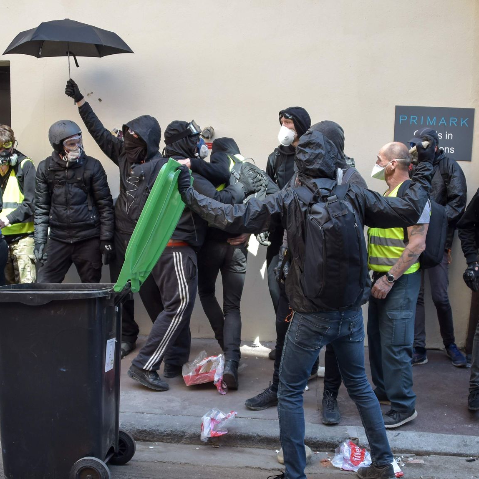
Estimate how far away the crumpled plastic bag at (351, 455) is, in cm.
410.5
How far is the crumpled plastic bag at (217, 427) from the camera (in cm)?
433.2
